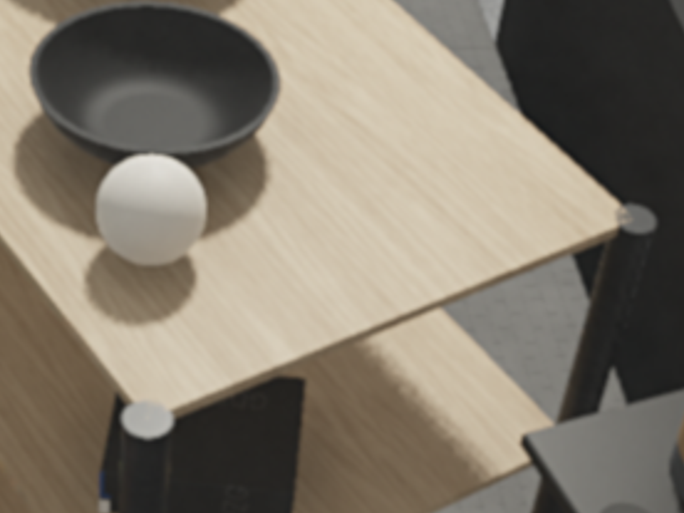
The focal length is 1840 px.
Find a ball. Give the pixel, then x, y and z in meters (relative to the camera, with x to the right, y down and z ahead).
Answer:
[149,209], at (-0.073, -0.018, 0.701)

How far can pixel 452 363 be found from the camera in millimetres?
911

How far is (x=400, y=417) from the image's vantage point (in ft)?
2.885

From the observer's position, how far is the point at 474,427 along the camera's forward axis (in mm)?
880

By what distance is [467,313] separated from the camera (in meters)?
1.156

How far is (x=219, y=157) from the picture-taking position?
0.754 metres

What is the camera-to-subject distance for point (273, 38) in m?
0.855

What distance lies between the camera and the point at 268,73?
787 mm
